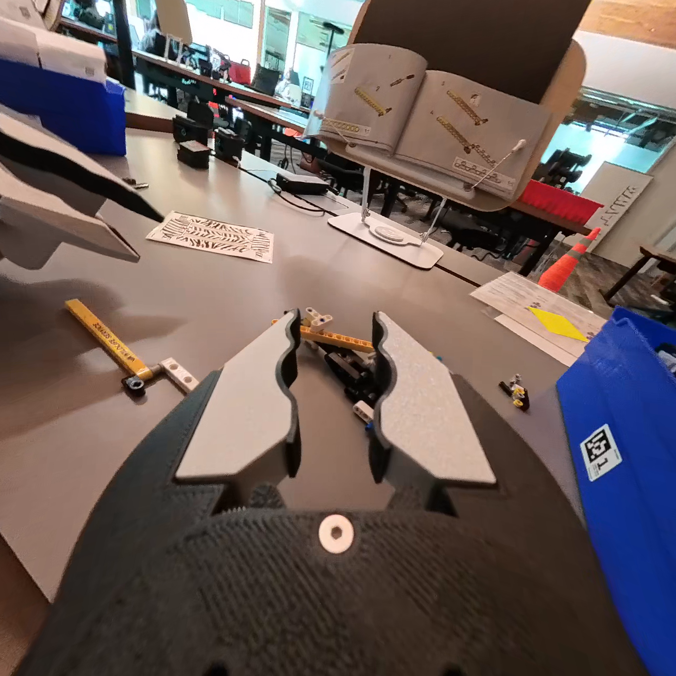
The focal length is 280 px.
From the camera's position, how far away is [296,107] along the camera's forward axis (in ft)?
12.13

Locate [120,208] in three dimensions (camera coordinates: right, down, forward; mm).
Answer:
(-284, -170, 371)

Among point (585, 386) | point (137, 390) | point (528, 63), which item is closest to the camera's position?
point (137, 390)

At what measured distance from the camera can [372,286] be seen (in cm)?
40.5

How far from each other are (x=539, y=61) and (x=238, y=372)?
1.909 feet

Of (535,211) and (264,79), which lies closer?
(535,211)

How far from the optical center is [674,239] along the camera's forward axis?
196.74 inches

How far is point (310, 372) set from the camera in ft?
0.79

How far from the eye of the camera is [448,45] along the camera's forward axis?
1.325 feet

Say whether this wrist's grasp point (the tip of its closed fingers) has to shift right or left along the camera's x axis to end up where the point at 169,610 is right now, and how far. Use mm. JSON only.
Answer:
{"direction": "left", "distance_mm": 25}

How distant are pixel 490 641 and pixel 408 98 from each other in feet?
1.75

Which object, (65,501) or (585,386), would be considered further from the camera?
(585,386)

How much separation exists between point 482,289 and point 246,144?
2.71 metres

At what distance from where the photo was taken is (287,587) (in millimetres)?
44

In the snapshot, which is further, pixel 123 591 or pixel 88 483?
pixel 88 483

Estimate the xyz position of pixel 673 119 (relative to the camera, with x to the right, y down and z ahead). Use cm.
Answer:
(560.5, -366.1, 474.5)

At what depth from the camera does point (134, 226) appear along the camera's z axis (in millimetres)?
346

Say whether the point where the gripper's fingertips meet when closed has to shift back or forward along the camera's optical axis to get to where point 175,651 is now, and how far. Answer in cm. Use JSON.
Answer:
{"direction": "back", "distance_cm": 11.5}

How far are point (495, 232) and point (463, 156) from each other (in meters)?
2.14

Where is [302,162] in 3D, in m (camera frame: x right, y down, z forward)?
(-0.552, -2.740, 4.428)

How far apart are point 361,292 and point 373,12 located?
0.42m

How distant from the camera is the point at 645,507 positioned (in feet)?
0.54

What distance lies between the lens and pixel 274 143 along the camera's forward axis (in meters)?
4.59

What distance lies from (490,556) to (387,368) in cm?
6.1

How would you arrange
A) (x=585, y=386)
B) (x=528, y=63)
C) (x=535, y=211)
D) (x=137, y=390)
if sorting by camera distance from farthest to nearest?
1. (x=535, y=211)
2. (x=528, y=63)
3. (x=585, y=386)
4. (x=137, y=390)

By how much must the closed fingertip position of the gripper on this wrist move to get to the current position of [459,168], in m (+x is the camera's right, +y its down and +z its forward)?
(0.177, -0.232, 0.261)

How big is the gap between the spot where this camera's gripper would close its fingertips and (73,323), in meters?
0.21
